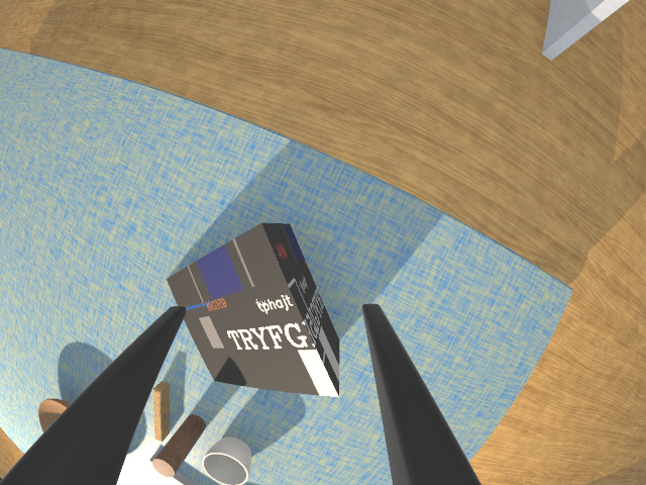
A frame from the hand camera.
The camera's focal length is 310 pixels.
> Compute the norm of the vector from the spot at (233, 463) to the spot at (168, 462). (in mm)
88 millimeters
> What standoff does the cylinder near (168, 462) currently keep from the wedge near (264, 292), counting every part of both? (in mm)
50 millimeters
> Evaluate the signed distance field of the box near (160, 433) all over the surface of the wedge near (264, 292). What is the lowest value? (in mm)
50 millimeters
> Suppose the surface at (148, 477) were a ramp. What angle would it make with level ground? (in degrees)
0 deg
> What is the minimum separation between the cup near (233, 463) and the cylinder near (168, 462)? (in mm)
13 millimeters
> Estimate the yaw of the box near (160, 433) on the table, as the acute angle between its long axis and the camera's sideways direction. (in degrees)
78 deg
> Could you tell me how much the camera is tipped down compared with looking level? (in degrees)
86 deg
